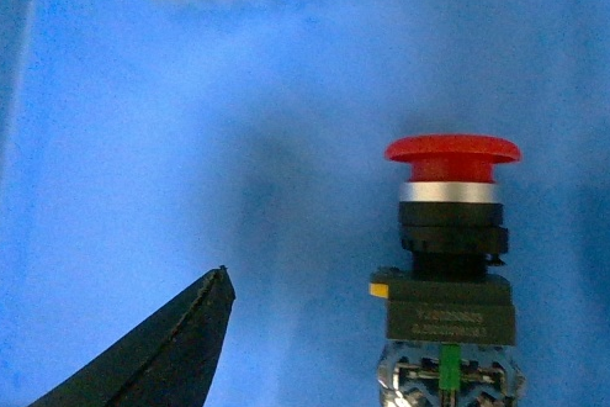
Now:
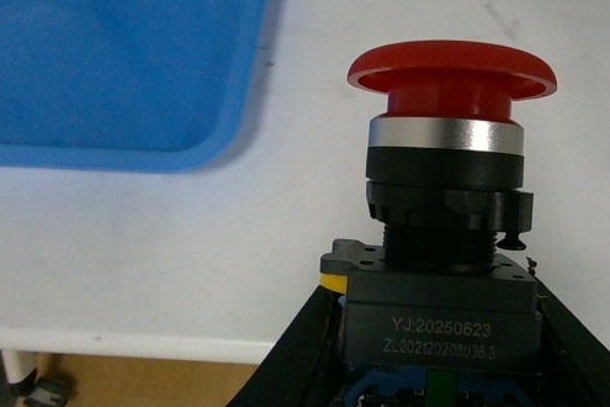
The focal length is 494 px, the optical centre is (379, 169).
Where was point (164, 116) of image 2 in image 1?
out of view
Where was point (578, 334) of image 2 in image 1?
on the gripper
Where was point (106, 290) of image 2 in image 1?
out of view
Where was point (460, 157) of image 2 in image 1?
moved
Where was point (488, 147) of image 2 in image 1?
moved
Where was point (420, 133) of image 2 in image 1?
moved
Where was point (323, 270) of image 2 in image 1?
on the gripper
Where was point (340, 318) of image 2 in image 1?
on the gripper
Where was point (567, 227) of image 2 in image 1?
out of view
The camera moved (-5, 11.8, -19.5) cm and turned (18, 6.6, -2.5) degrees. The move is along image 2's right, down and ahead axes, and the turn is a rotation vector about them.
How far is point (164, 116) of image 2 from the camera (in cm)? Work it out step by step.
Same point in image 1: out of view, so can't triangulate
Depth ≈ 33.2 cm
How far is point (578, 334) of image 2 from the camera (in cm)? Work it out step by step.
Same point in image 1: it moves with the camera, so can't triangulate
Depth ≈ 7.8 cm
